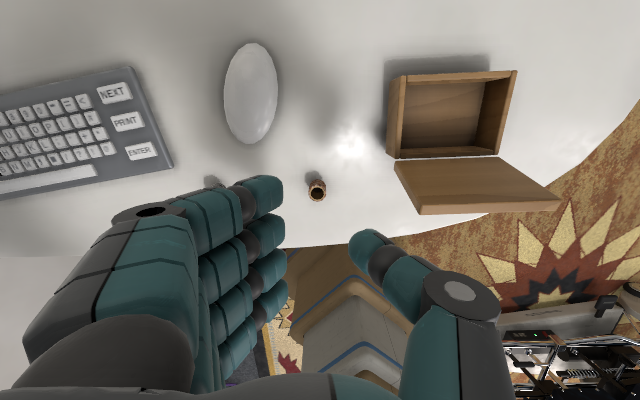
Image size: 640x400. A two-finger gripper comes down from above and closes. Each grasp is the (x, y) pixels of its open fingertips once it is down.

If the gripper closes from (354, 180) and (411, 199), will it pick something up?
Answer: No

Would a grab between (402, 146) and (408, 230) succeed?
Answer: No

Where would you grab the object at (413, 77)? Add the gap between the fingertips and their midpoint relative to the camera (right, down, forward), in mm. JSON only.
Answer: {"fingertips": [[513, 220], [524, 154]], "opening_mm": 64, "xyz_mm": [180, -10, 205]}

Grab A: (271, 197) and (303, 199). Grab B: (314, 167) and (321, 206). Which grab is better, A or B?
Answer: B

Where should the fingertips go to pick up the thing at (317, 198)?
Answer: [[300, 186], [333, 188]]

